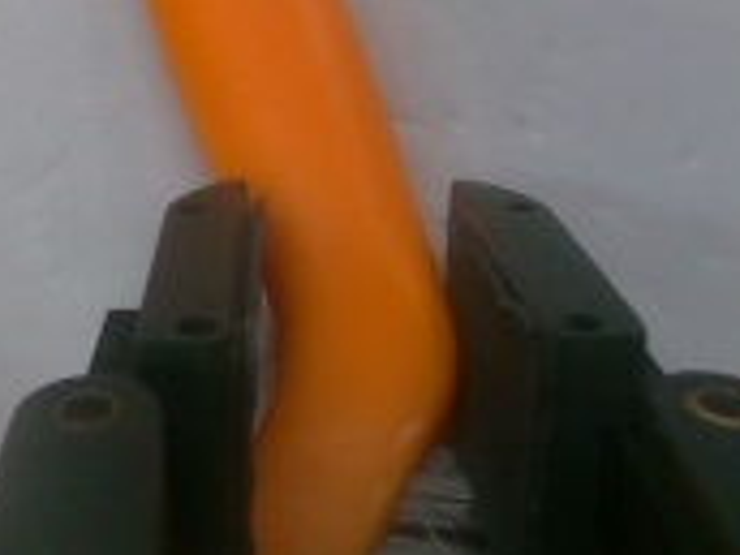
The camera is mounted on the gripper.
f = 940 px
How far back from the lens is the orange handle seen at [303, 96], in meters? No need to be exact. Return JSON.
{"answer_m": 0.09}
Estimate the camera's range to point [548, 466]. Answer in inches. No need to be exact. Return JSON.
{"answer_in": 3}
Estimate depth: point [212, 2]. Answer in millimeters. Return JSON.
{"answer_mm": 97}
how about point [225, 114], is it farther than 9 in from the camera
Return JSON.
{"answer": false}
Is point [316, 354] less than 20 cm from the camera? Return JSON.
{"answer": true}
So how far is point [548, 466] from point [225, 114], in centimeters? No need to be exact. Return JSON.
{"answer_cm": 5}
